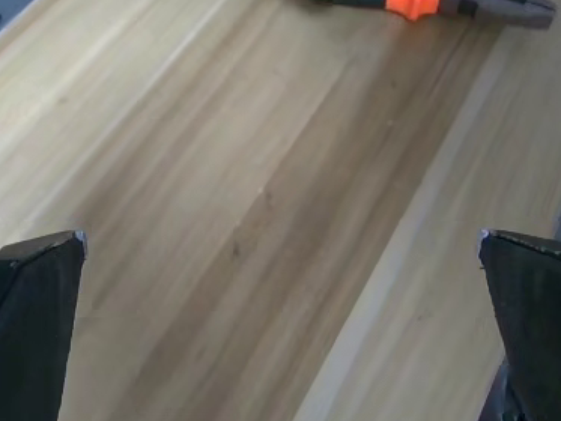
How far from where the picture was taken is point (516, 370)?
0.317 ft

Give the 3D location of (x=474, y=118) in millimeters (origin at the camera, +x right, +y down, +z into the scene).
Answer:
(88, -42, 276)

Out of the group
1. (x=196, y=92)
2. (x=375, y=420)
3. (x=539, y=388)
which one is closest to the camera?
(x=539, y=388)

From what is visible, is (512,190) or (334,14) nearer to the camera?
(512,190)

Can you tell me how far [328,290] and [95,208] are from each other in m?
0.10

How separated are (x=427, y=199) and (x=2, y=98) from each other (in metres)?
0.21

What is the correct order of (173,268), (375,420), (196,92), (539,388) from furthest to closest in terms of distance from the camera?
(196,92)
(173,268)
(375,420)
(539,388)

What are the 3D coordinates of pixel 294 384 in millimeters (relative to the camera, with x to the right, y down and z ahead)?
(5, 63, 217)

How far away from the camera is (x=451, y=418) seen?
0.692 feet

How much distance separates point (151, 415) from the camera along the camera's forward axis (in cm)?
21.2

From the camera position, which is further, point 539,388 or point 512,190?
point 512,190

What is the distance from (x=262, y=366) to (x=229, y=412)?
0.067 ft

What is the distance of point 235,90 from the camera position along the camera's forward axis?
0.930 feet

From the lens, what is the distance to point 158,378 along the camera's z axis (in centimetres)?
21.8

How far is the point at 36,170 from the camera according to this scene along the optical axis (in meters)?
0.26

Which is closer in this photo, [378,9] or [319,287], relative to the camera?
[319,287]

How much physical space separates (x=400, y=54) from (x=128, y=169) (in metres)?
0.14

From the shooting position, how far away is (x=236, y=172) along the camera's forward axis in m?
0.26

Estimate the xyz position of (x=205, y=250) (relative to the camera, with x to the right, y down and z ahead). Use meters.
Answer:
(-0.031, 0.016, 0.243)

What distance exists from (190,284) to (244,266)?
0.02 metres

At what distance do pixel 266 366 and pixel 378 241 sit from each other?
6.8cm

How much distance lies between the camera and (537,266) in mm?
91

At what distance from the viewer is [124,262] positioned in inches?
9.46
